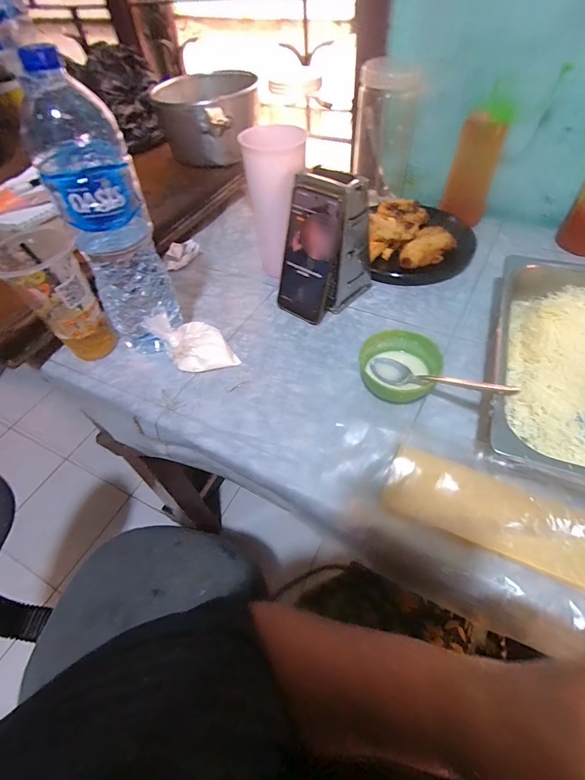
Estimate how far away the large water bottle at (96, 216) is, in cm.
42.6
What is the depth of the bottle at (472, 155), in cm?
62.9
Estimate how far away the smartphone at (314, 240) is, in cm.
51.0
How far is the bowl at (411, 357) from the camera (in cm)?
45.1
